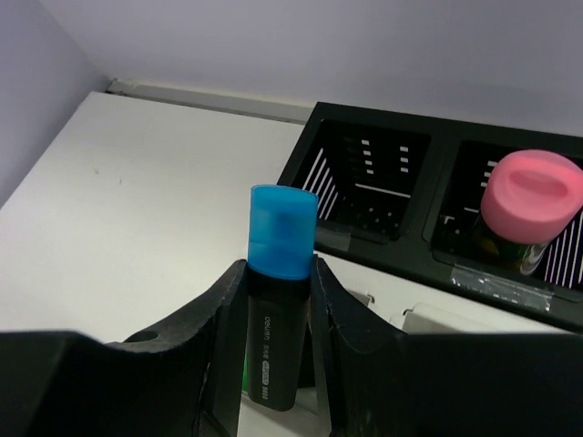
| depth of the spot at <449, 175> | 21 cm. |
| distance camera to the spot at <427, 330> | 18 cm. |
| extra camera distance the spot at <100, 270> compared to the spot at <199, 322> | 33 cm. |
